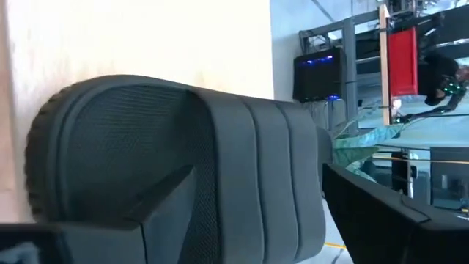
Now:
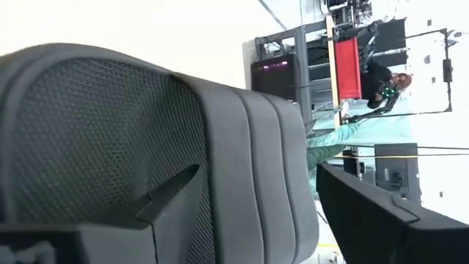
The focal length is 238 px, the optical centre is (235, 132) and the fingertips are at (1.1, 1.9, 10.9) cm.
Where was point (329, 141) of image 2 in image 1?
[364, 143]
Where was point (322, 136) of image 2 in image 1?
[357, 136]
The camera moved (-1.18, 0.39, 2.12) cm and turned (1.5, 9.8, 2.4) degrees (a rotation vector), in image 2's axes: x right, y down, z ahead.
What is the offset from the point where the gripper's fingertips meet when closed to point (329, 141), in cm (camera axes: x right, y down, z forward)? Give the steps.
Same point in image 1: (364, 143)
Lens distortion: small, but the shift is too small to rely on once the turn is undone
Depth by eye ≈ 32.7 cm
Right of the camera = (x - centre x) × depth / focal length = (329 - 235) × 32.7 / 238 = 12.9 cm
Down from the camera = (y - centre y) × depth / focal length = (141 - 132) × 32.7 / 238 = 1.2 cm
Offset = (right, down, depth) - fingertips = (12.9, 1.2, 32.7) - (1.1, 1.9, 10.9) = (11.8, -0.7, 21.8) cm
Between the fingers? no
